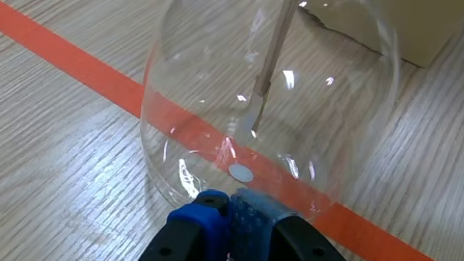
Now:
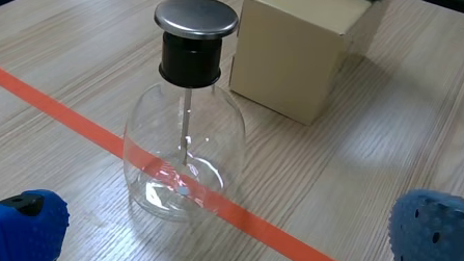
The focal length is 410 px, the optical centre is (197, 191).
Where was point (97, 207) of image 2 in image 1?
[89, 203]
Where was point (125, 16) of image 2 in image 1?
out of view
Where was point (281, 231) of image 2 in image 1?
[420, 253]
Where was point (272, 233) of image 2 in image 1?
[405, 257]
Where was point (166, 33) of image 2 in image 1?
out of view
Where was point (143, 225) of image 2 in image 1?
hidden
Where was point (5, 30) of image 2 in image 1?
out of view
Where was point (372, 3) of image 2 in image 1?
out of view
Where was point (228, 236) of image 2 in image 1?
out of view
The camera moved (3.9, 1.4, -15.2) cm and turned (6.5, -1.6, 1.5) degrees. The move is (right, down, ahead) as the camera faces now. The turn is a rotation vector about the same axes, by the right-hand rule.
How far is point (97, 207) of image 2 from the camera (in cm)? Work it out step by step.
Match in image 1: (89, 203)
Lens distortion: small
Without the rotation = (89, 203) rotated by (-6.5, 1.6, -1.5) degrees = (101, 252)
Disparity in y = 252 - 207 = 45 px
Pixels from centre = 252 - 191 = 61 px
Depth = (focal length · move down - pixels from centre · move ahead) / disparity = (410 · 1.4 - 61 · (-15.2)) / 45 = (574 - (-927.2)) / 45 = 1501.2 / 45 = 33.4 cm
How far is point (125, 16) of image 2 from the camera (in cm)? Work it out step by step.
Match in image 1: out of view, so can't triangulate
Depth by eye ≈ 52.9 cm
